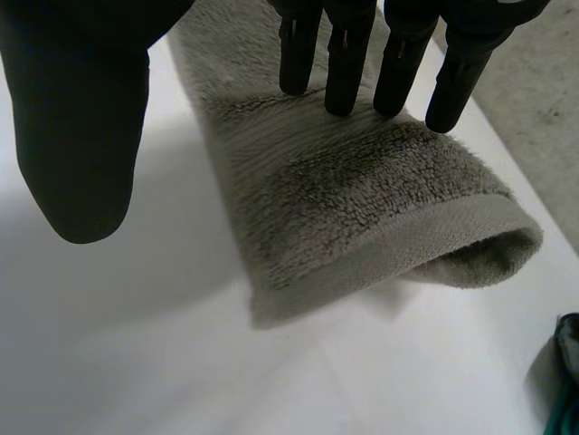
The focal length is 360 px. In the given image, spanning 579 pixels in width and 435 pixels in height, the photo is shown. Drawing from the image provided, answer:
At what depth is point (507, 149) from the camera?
0.574m

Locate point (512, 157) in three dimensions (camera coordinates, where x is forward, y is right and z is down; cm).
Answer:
(57.2, 36.6, -9.3)

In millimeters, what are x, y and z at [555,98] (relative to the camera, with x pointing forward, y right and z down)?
(517, 395, -170)

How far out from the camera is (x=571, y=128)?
0.513 metres

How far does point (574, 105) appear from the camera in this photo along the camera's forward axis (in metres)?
0.505

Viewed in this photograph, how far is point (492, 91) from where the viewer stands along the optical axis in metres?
0.568

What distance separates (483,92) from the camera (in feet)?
1.891

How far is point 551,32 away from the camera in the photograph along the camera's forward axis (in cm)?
50.2

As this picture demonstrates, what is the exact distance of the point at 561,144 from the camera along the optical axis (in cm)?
52.6

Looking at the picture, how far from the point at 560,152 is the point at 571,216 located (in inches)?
3.88

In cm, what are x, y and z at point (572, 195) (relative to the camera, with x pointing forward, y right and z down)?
(53.3, 43.2, -2.9)

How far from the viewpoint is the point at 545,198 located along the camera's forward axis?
55.6cm

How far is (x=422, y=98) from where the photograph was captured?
49.1cm

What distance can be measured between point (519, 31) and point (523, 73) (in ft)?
0.202
